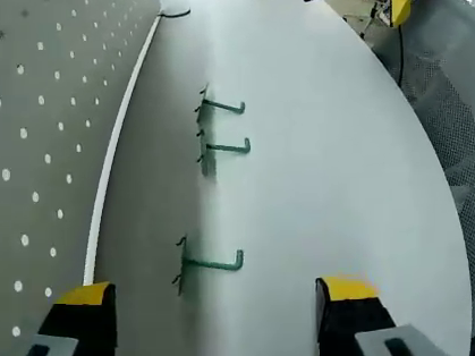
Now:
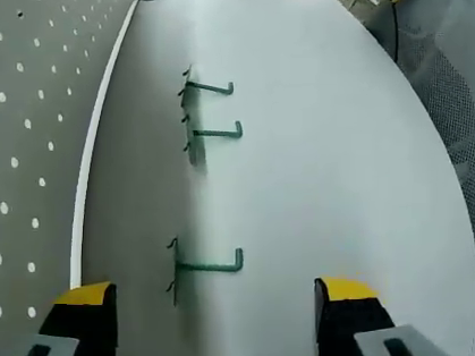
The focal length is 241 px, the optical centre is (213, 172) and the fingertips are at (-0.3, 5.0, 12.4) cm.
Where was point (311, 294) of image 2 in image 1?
[312, 293]
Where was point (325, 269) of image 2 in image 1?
[325, 271]
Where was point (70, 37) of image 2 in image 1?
[99, 51]
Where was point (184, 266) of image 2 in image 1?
[190, 262]
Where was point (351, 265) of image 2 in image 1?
[348, 271]
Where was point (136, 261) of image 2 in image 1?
[147, 256]
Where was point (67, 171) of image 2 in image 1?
[76, 185]
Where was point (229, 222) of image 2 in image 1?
[235, 227]
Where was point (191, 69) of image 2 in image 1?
[207, 88]
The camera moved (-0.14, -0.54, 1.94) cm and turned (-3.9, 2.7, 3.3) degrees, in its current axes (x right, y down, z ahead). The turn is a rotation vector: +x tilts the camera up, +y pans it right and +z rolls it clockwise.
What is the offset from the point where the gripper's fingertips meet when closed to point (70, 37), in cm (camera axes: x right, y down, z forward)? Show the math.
Same point in image 1: (99, 51)
Lens distortion: too large to triangulate
Estimated depth ≈ 14.8 cm
Right of the camera ≈ -11.7 cm
Down from the camera ≈ -11.0 cm
From the fingertips = (right, down, depth) − fingertips = (-11.7, -11.0, 14.8) − (-0.3, 5.0, 12.4) = (-11.4, -16.0, 2.4) cm
Between the fingers? no
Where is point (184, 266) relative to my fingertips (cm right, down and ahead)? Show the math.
Same point in image 1: (190, 262)
Lens distortion: small
Corrected for the turn = (190, 262) rotated by (3.9, -2.7, -3.3) degrees = (184, 246)
Disparity in y = 246 − 266 = -20 px
Pixels from centre = 246 − 172 = 74 px
Depth = (focal length × move down − pixels from centre × move ahead) ÷ disparity = (241 × (-0.54) − 74 × 1.94) ÷ (-20) = (-130.14 − 143.56) ÷ (-20) = -273.7 ÷ (-20) = 13.7 cm
Right of the camera ≈ -1.8 cm
Down from the camera ≈ 5.7 cm
From the fingertips = (right, down, depth) − fingertips = (-1.8, 5.7, 13.7) − (-0.3, 5.0, 12.4) = (-1.5, 0.7, 1.3) cm
Between the fingers? maybe
